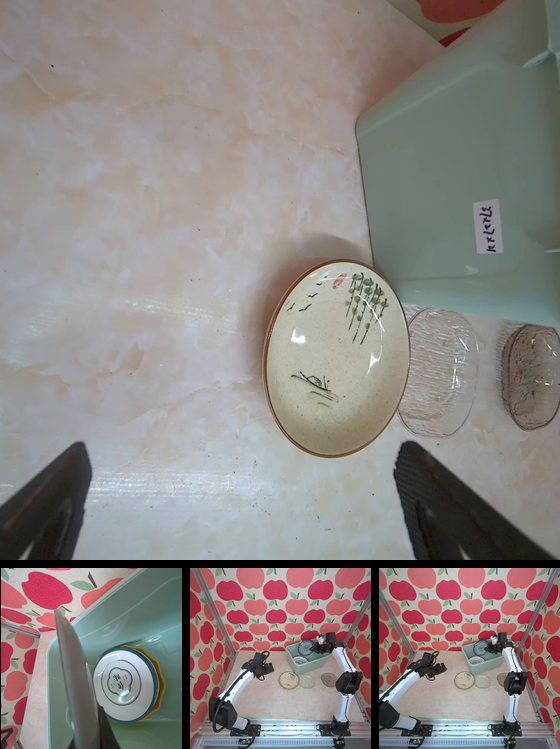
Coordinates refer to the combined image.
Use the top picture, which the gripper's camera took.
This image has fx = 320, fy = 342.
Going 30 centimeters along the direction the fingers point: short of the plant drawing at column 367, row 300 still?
nope
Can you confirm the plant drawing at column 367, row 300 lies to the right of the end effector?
yep
